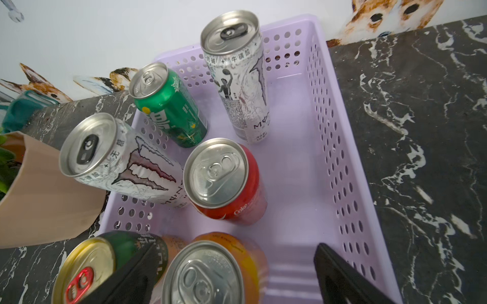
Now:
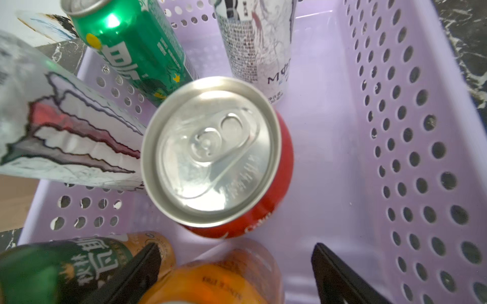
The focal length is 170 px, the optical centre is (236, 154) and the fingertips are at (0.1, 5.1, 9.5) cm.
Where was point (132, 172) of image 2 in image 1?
[166, 189]
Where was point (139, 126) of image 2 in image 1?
[171, 160]
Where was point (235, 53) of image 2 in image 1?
[231, 113]
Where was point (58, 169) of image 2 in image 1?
[132, 187]
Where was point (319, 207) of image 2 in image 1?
[293, 213]
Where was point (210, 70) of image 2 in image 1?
[216, 111]
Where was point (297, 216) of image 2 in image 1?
[278, 220]
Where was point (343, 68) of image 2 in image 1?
[309, 112]
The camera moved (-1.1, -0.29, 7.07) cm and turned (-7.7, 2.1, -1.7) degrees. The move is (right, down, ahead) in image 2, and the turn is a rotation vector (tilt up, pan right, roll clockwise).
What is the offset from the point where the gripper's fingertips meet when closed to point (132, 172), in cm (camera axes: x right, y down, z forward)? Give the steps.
Match in image 1: (166, 189)
Lens distortion: small
Corrected for the turn = (166, 189) rotated by (7.7, -2.1, 1.7) degrees = (159, 164)
Disparity in x = 159 - 132 = 27 px
Pixels from centre = 159 - 236 = -77 px
Depth = (focal length × move right - pixels from centre × move ahead) / disparity = (170 × (-1.1) - (-77) × 7.07) / 27 = (-187 - (-544.39)) / 27 = 357.39 / 27 = 13.2 cm
Right of the camera = (x - centre x) × depth / focal length = (132 - 236) × 13.2 / 170 = -8.1 cm
Down from the camera = (y - centre y) × depth / focal length = (172 - 154) × 13.2 / 170 = 1.4 cm
From the fingertips = (right, down, depth) - fingertips = (-8.1, 1.4, 13.2) - (0.1, 5.1, 9.5) = (-8.2, -3.7, 3.7) cm
If I closed now, would that point be between the fingertips? no
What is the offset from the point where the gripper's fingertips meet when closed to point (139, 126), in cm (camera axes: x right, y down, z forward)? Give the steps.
Match in image 1: (171, 160)
Lens distortion: small
Corrected for the turn = (171, 160) rotated by (7.7, -2.1, 1.7) degrees = (164, 135)
Disparity in x = 164 - 139 = 25 px
Pixels from centre = 164 - 236 = -72 px
Depth = (focal length × move right - pixels from centre × move ahead) / disparity = (170 × (-1.1) - (-72) × 7.07) / 25 = (-187 - (-509.04)) / 25 = 322.04 / 25 = 12.9 cm
Right of the camera ≈ -7.3 cm
Down from the camera ≈ -1.9 cm
From the fingertips = (right, down, depth) - fingertips = (-7.3, -1.9, 12.9) - (0.1, 5.1, 9.5) = (-7.4, -7.0, 3.4) cm
If I closed now, would that point be between the fingertips? no
